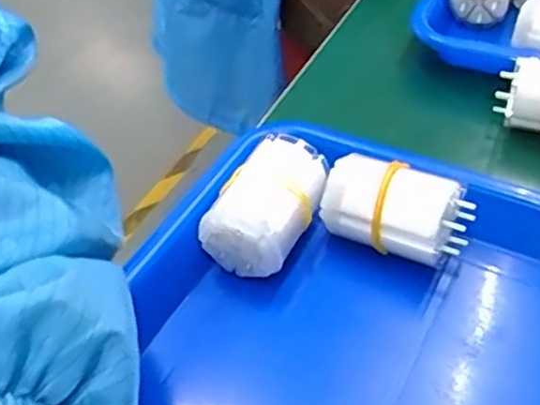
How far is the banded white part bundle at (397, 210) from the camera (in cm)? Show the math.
Edges: (321, 196), (467, 241)
Physical size ~ 7.0 cm
Size in pixels = sqrt((467 - 321)**2 + (241 - 196)**2) = 153 px
Focal length ~ 700 px
Depth = focal length * physical size / size in pixels = 700 * 7.0 / 153 = 32.0 cm
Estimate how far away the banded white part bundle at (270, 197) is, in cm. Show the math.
Edges: (308, 142), (225, 270)
Physical size ~ 6.9 cm
Size in pixels = sqrt((308 - 225)**2 + (270 - 142)**2) = 153 px
Depth = focal length * physical size / size in pixels = 700 * 6.9 / 153 = 31.6 cm
